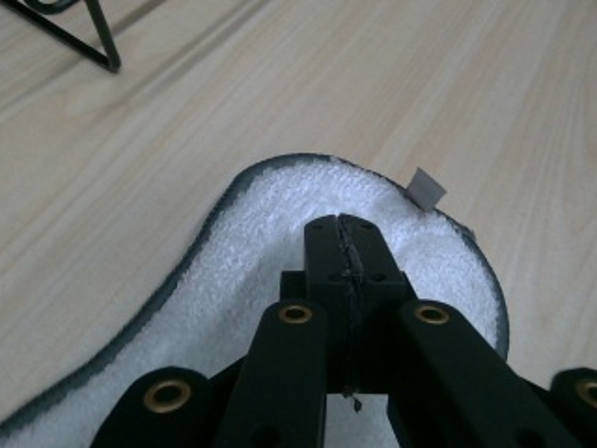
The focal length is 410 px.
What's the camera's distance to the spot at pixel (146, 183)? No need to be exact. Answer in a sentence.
In this image, the depth of the spot at pixel (146, 183) is roughly 14 centimetres.
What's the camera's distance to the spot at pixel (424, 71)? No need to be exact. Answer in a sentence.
In this image, the depth of the spot at pixel (424, 71) is roughly 18 centimetres.
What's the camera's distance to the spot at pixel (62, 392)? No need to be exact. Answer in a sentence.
In this image, the depth of the spot at pixel (62, 392) is roughly 11 centimetres.
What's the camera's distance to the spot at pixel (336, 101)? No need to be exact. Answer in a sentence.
In this image, the depth of the spot at pixel (336, 101) is roughly 17 centimetres.
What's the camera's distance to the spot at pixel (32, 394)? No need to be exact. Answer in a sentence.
In this image, the depth of the spot at pixel (32, 394) is roughly 11 centimetres.
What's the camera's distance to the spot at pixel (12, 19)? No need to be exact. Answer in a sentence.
In this image, the depth of the spot at pixel (12, 19) is roughly 16 centimetres.
